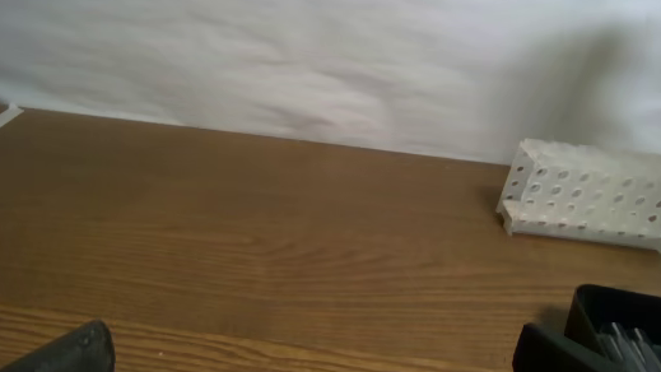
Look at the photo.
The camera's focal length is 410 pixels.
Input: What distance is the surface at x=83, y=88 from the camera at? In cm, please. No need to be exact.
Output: 62
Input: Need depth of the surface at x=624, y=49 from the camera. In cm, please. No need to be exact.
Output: 56
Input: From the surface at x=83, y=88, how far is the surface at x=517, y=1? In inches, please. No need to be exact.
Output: 25
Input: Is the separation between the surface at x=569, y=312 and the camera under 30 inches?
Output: Yes.
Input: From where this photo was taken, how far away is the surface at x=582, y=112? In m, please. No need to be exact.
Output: 0.60
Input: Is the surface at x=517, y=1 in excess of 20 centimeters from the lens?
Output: Yes.
